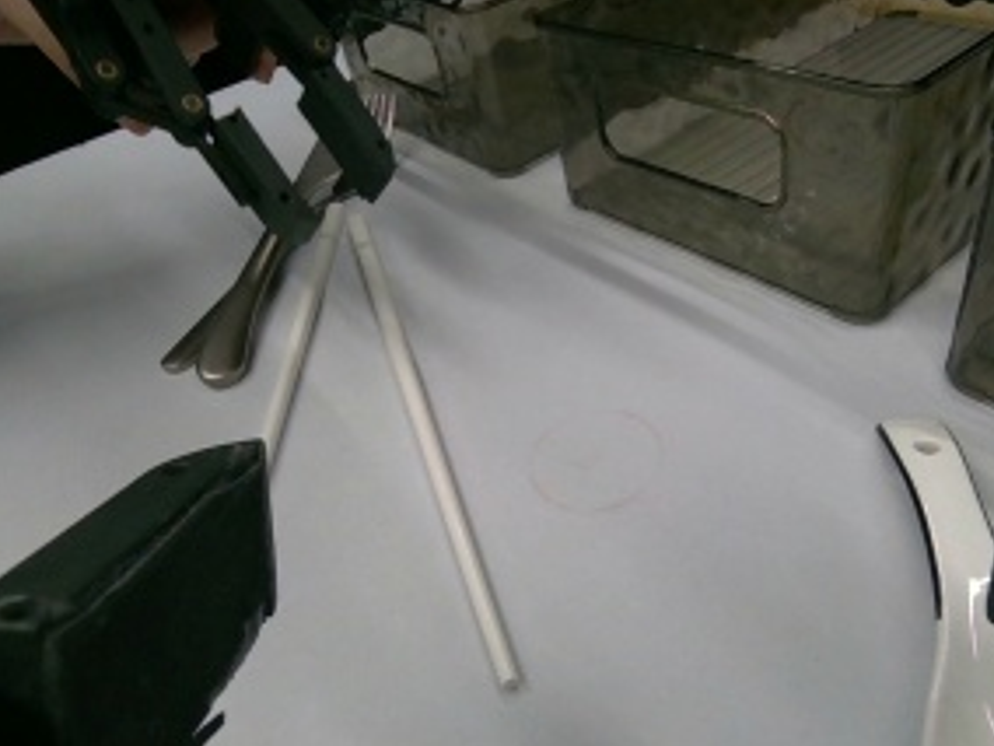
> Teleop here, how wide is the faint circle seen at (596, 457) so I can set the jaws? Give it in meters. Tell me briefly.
Somewhere near 0.037 m.
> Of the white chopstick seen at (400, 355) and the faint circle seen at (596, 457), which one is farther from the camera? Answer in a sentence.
The white chopstick sits farther back.
